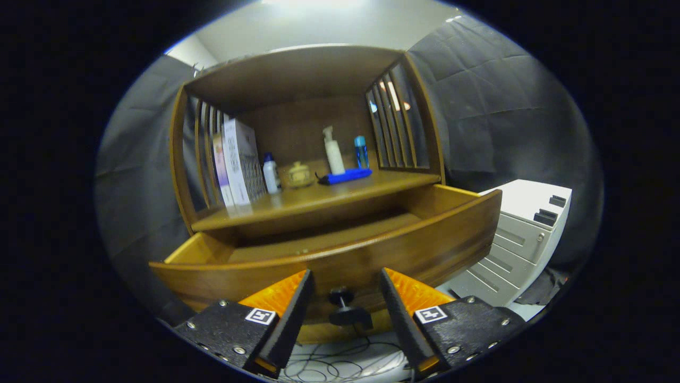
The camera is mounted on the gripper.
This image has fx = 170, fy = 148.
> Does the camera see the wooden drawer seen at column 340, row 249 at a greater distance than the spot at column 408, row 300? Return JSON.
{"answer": true}
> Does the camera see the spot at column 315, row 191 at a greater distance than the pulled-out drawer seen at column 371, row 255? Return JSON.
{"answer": true}
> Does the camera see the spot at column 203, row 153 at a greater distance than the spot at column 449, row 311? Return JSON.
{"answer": true}
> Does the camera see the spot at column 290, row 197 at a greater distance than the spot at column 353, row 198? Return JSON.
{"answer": true}
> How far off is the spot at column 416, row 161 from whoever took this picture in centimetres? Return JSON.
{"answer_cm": 42.4}
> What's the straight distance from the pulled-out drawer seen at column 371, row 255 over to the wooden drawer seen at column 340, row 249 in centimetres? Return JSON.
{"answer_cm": 2.7}
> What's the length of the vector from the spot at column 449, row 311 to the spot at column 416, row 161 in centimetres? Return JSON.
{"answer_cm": 43.0}
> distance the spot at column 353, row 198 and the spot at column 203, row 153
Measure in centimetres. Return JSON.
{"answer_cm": 41.9}
